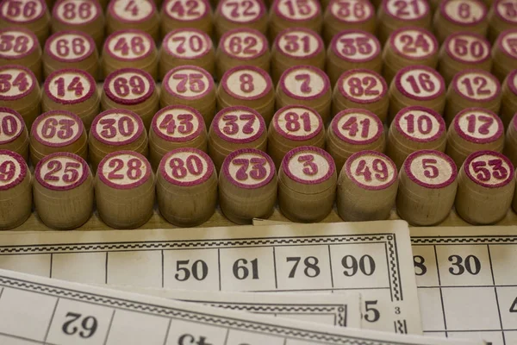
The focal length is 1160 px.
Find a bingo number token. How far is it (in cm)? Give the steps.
Pixel: (125, 190)
Edges: (124, 151), (125, 228)
Size in pixels = sqrt((125 - 124)^2 + (228 - 151)^2) = 77 px
Physical size ≈ 2.4 cm
Depth = focal length * physical size / size in pixels = 1160 * 2.4 / 77 = 36.2 cm
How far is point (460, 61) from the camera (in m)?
0.409
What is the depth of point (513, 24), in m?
0.426
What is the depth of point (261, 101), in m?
0.390
